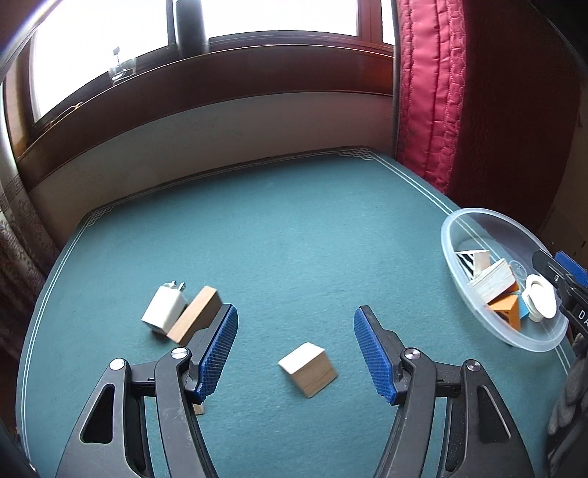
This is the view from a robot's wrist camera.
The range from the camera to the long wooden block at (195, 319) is 165mm.
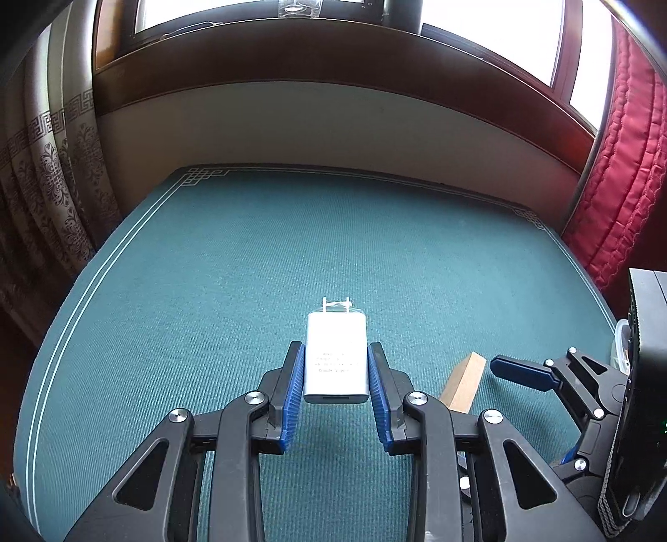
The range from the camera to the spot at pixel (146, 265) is 213mm.
